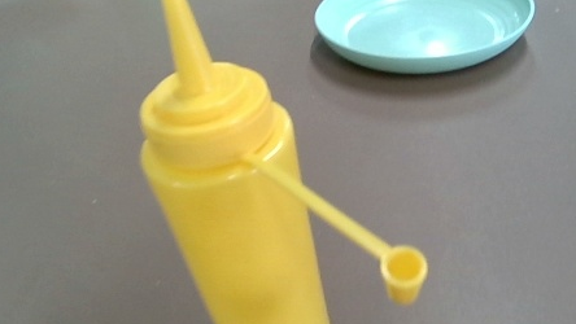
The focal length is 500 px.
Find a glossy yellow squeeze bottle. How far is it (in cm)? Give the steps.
Pixel: (239, 230)
Opposite edges: (169, 221), (297, 163)
Size in pixels = √((297 - 169)² + (221 - 163)²) = 141 px
True size ≈ 4.3 cm
Depth = focal length · true size / size in pixels = 500 · 4.3 / 141 = 15.2 cm
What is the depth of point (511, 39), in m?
0.408
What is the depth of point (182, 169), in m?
0.136
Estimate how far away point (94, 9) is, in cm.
63.0
